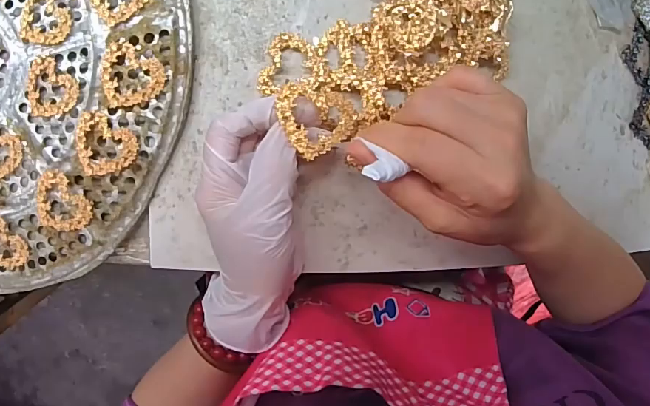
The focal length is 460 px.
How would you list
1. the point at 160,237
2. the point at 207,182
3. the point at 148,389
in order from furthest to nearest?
the point at 148,389, the point at 160,237, the point at 207,182

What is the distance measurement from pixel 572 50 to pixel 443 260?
0.703 ft

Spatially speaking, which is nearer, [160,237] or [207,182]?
[207,182]

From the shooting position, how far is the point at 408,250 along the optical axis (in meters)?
0.35

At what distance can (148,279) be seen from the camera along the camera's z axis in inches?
43.36

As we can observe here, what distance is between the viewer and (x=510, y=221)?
229 mm

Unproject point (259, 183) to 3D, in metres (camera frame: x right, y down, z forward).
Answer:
(-0.036, -0.011, 0.254)

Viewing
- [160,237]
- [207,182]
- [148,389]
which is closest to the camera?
[207,182]

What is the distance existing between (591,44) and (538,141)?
0.358ft

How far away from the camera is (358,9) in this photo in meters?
0.31

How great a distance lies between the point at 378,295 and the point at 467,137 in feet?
0.59

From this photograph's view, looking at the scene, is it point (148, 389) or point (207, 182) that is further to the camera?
point (148, 389)

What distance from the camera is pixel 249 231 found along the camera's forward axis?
25.6 cm

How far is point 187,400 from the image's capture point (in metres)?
0.34

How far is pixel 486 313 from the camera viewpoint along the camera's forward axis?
307mm

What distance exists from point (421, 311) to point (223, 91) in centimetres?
21.0

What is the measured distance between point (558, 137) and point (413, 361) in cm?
22.1

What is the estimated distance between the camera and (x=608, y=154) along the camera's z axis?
363 mm

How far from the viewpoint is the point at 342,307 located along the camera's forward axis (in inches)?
14.15

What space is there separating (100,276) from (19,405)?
1.899ft

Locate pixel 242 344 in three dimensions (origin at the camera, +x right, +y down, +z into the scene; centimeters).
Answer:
(-5.4, 9.7, 29.6)

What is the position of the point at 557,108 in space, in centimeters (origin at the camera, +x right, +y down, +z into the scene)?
(20.0, -7.5, 34.7)
